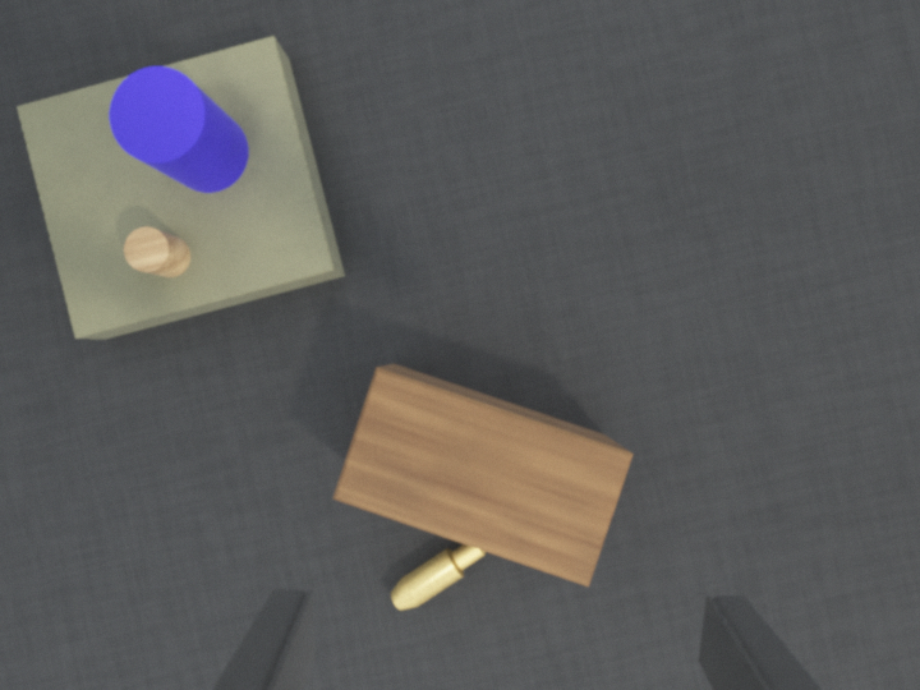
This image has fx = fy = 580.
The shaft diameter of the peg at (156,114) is 34mm.
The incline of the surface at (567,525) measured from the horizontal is 0 deg.
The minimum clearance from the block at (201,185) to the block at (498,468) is 46mm.
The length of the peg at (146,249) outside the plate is 18mm.
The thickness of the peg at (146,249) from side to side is 18mm.
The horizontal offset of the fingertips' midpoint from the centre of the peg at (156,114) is 183mm.
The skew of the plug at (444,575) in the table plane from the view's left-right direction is 34 deg.
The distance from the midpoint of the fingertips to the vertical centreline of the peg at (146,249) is 166mm.
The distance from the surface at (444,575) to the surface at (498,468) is 68mm.
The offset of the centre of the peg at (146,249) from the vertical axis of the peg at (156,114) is 47mm.
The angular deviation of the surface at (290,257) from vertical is 90 deg.
